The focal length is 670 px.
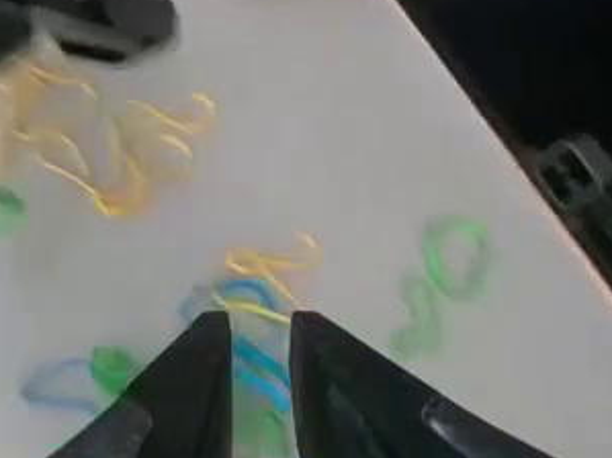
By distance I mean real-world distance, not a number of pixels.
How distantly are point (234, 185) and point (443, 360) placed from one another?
19.7 cm

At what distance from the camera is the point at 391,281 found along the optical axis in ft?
1.666

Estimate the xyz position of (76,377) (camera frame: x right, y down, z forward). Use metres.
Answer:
(-0.144, 0.094, 0.400)

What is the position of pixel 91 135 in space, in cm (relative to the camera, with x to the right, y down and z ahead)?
(-15.9, -6.9, 47.3)

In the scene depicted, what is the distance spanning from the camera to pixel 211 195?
0.488 meters

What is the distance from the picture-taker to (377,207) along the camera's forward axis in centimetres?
53.2

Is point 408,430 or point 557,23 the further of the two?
point 557,23

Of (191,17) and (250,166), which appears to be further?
(191,17)

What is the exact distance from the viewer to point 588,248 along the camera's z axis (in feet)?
1.915

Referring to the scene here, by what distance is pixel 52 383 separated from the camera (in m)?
0.394

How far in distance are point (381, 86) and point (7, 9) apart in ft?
1.337

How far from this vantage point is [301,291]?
479mm

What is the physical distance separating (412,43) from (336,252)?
23.2 centimetres

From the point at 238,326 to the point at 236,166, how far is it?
126 millimetres

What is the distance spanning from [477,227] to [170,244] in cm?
24.9

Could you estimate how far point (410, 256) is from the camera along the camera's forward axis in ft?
1.717

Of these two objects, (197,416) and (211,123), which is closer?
(197,416)

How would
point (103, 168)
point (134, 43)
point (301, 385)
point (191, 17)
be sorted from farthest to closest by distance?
1. point (191, 17)
2. point (103, 168)
3. point (134, 43)
4. point (301, 385)

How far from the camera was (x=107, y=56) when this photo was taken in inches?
11.00

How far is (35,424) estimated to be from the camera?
0.381m

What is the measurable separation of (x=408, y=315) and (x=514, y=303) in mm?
91

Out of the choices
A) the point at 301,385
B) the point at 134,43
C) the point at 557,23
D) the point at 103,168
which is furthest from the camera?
the point at 557,23

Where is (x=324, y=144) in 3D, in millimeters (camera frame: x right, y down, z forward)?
(12, -68, 541)
